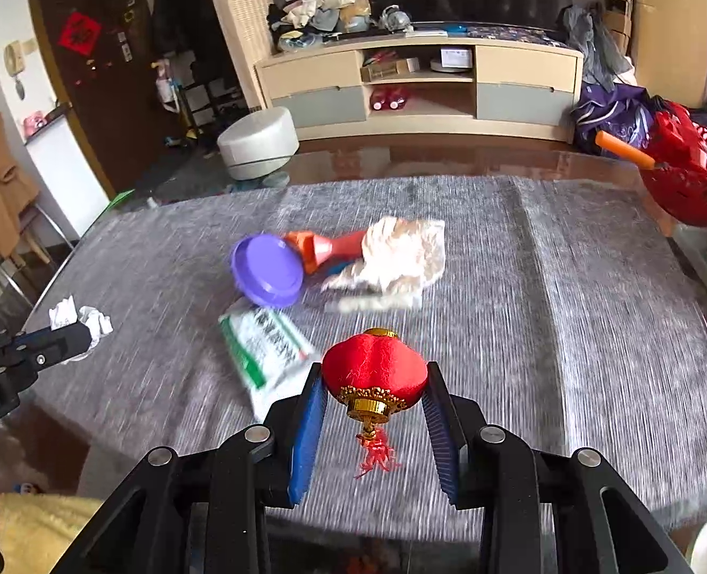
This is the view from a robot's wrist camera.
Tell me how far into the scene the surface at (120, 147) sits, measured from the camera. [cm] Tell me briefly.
The depth is 172 cm.
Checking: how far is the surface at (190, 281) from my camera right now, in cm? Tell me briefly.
Maybe 37 cm.
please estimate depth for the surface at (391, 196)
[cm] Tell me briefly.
Around 40 cm.
